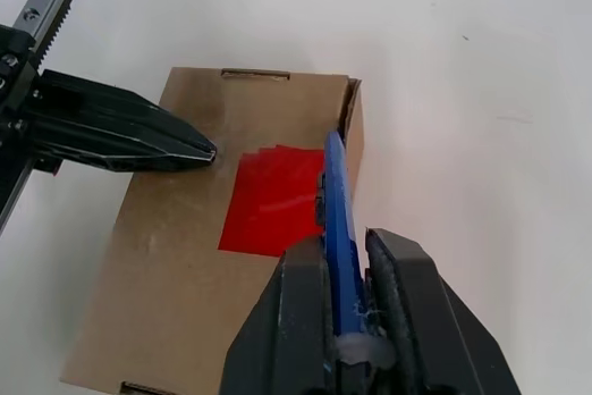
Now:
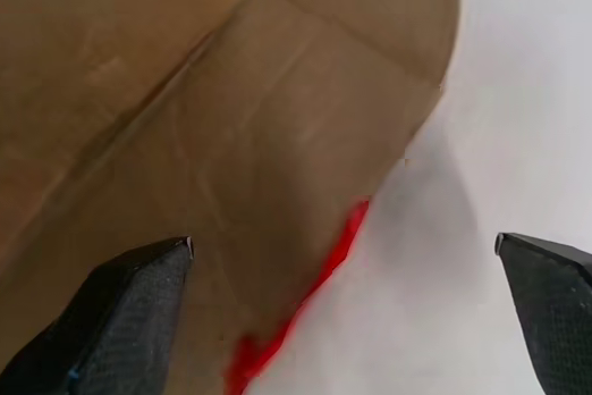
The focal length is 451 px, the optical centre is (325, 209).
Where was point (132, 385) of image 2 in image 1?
on the gripper
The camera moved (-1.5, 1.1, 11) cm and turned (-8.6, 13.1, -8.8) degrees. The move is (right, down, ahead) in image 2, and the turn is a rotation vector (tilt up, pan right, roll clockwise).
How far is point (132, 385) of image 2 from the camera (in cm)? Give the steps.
In image 1: it moves with the camera, so can't triangulate
Depth ≈ 6.9 cm
